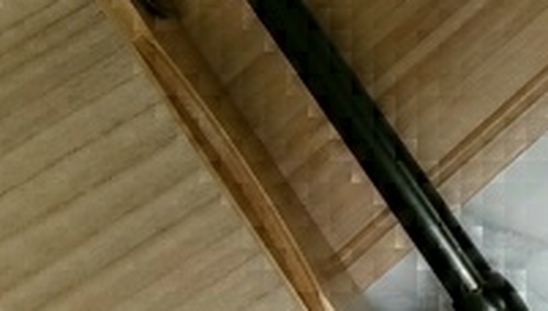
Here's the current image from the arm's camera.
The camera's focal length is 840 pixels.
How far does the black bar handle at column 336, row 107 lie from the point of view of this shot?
14.8 in

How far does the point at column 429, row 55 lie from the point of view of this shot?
16.9 in

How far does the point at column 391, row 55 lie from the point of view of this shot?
17.1 in

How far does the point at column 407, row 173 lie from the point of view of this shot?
14.5 in

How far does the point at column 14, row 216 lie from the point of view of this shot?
18.2 in

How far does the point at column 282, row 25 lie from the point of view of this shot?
14.9 in

